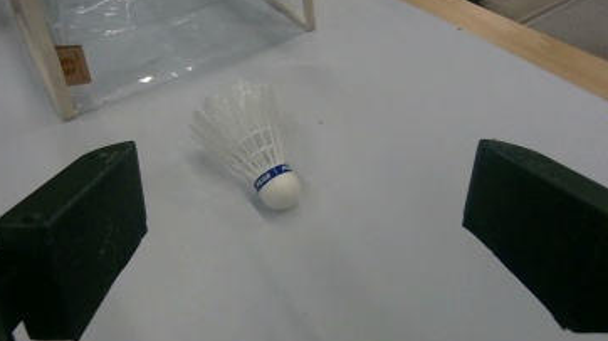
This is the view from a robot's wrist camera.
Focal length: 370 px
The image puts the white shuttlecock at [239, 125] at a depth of 0.228 m.
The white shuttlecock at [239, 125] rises 0.051 m from the work surface.
